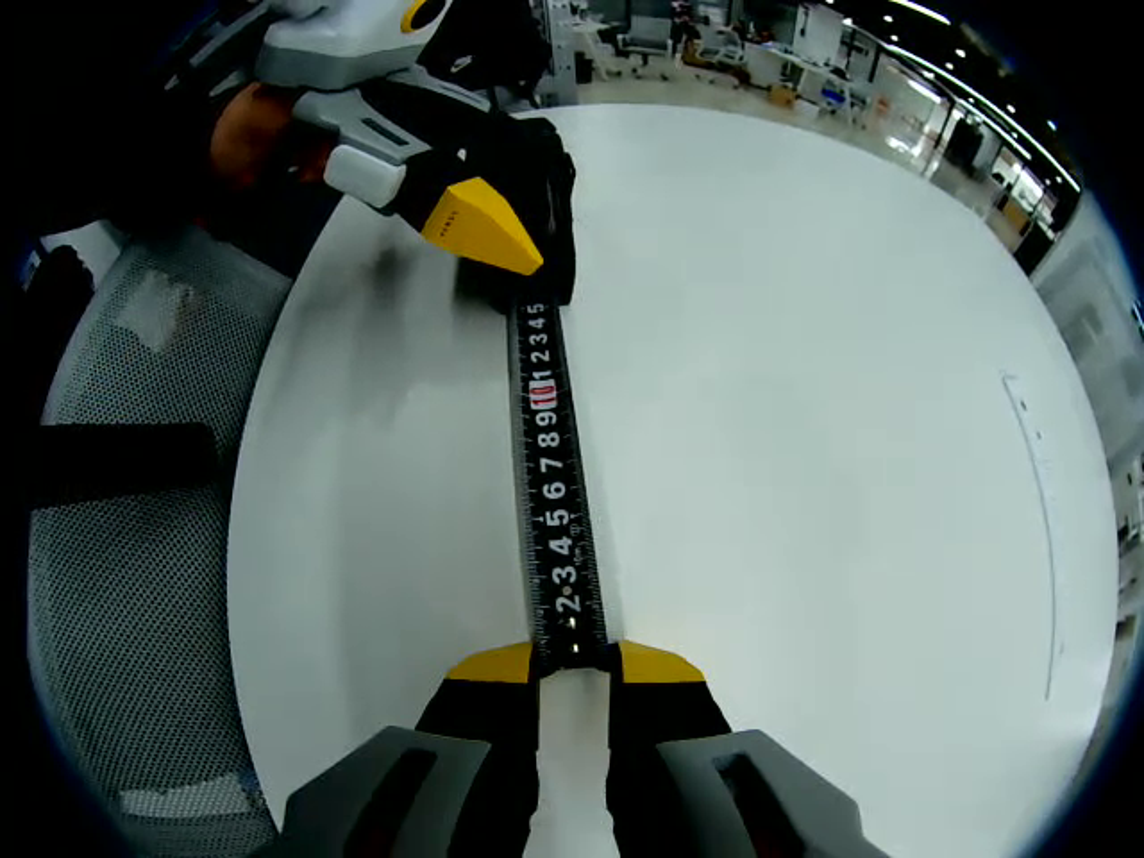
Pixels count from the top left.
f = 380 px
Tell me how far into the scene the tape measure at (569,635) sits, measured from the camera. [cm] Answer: approx. 10.7 cm
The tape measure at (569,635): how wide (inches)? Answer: approx. 0.9 in
